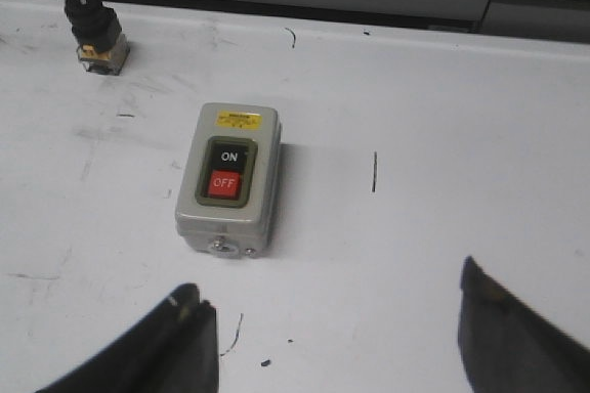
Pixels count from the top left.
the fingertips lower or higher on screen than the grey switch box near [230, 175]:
lower
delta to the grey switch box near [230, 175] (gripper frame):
left 2.6 inches; down 1.6 inches; forward 8.1 inches
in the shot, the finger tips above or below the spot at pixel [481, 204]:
below
